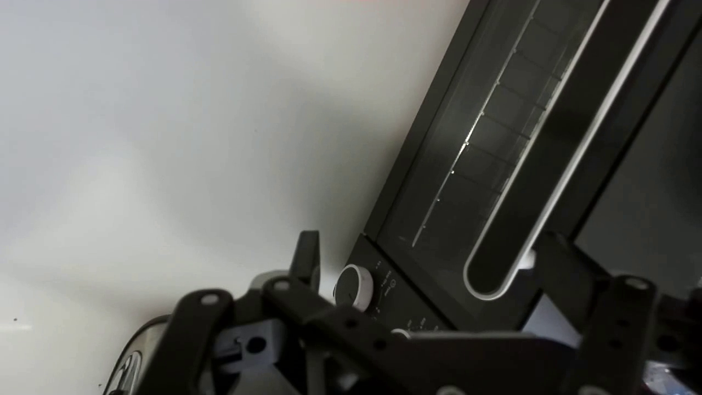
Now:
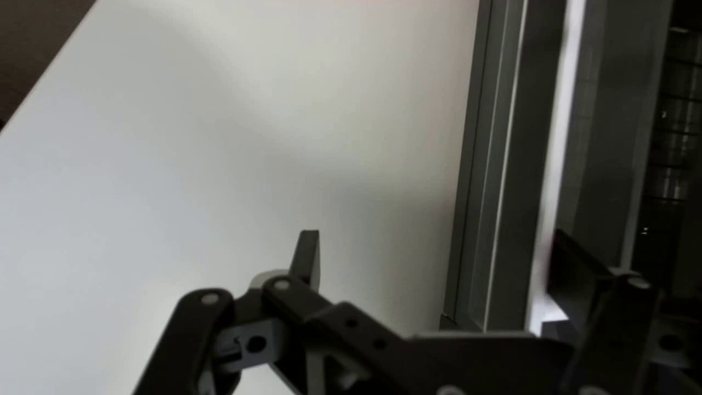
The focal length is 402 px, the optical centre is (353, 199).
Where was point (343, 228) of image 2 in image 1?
[298, 134]
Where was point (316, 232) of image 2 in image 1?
on the gripper
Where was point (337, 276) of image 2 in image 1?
[281, 175]
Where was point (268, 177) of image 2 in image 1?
[243, 63]
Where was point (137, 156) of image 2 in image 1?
out of view
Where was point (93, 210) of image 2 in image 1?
[62, 37]
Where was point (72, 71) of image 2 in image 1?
out of view
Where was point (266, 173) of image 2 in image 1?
[242, 59]
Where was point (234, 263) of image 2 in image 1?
[190, 133]
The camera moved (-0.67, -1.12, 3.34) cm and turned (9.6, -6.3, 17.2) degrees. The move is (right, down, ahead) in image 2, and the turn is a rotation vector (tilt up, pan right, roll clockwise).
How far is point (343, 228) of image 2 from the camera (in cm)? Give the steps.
In image 1: (298, 134)
Lens distortion: small
Corrected for the turn = (298, 134) rotated by (-9.6, 6.3, -17.2) degrees = (336, 213)
Disparity in y = 213 − 228 = -15 px
Pixels from centre = 213 − 199 = 14 px
Depth = (focal length × move down − pixels from centre × move ahead) ÷ disparity = (402 × (-1.12) − 14 × 3.34) ÷ (-15) = (-450.24 − 46.76) ÷ (-15) = -497 ÷ (-15) = 33.1 cm
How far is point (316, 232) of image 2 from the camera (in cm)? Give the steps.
In image 1: it moves with the camera, so can't triangulate
Estimated depth ≈ 14.9 cm
